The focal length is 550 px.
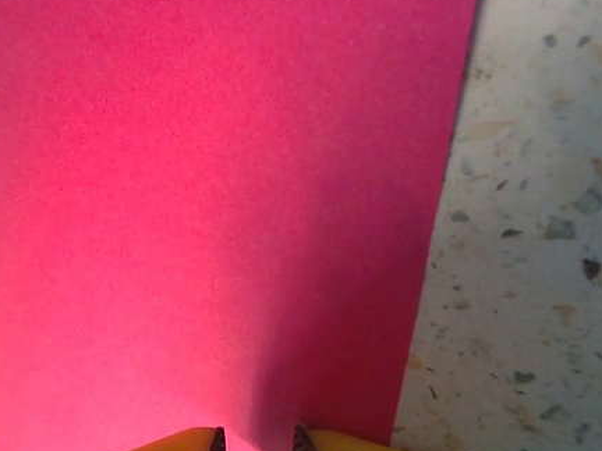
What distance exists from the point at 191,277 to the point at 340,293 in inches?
1.00

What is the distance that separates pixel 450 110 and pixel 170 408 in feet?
0.230

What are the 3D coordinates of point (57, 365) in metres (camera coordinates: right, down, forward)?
(-0.048, 0.028, 0.103)

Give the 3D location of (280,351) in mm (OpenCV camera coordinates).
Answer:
(-3, 20, 86)

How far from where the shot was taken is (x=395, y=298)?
7.7 cm

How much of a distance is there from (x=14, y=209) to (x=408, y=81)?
2.90 inches

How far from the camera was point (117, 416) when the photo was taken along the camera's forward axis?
0.337 ft

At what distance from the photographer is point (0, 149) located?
0.095m

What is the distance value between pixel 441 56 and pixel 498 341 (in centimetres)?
3.7

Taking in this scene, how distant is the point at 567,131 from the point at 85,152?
71 mm

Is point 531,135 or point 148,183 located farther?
point 148,183

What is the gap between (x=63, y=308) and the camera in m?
0.100

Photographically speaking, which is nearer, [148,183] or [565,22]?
[565,22]

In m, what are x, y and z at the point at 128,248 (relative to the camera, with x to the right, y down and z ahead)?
(-0.030, 0.004, 0.092)

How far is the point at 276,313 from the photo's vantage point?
0.085 meters

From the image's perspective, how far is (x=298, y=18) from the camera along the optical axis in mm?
72

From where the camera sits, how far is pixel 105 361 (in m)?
0.100

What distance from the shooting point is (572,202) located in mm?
66

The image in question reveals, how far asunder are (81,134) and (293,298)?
0.045 m

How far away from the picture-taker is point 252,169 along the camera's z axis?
8.0 cm
